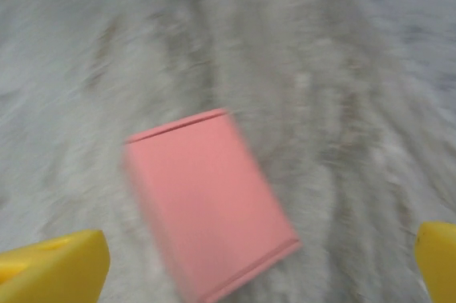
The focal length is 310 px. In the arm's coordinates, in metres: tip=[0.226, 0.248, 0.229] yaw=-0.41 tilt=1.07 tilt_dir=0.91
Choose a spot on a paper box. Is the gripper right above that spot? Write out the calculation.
Paper box: at (204, 201)
Spot straight below the gripper: (155, 293)
Error right in the image: about 0.024 m
Error up in the image: about 0.067 m
Image right, in the arm's axes = (cos(yaw), sin(yaw)) = (cos(-0.41), sin(-0.41)) = (0.917, -0.399)
Image up, in the arm's axes = (-sin(yaw), cos(yaw)) = (0.399, 0.917)
Move = error right * image right + error up * image up = 0.024 * (0.917, -0.399) + 0.067 * (0.399, 0.917) = (0.049, 0.052) m
Target = tip + move = (0.226, 0.248) + (0.049, 0.052) = (0.275, 0.300) m
Distance to move = sqrt(0.049^2 + 0.052^2) = 0.071 m
Lined up (within 0.02 m)? 0.071 >= 0.02, so no
